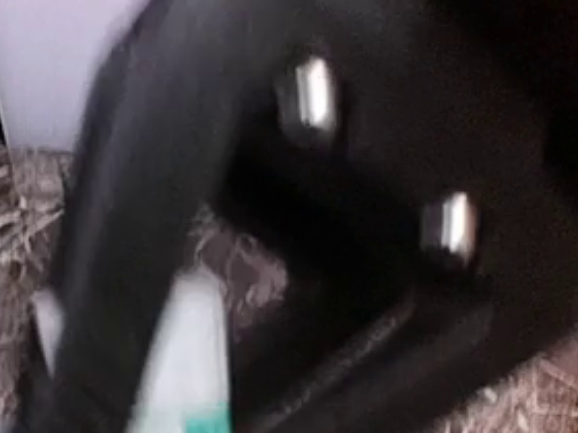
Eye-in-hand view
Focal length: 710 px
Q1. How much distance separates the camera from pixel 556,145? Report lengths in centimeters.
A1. 8.0 cm.

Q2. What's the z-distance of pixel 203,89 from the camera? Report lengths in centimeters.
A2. It's about 6.8 cm away.

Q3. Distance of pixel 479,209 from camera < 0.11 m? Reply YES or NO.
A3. YES.

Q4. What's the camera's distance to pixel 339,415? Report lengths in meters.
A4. Estimated at 0.083 m.

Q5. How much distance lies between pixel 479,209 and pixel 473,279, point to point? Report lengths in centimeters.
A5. Roughly 0.8 cm in a straight line.

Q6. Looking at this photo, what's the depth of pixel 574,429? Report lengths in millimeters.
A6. That's 390 mm.

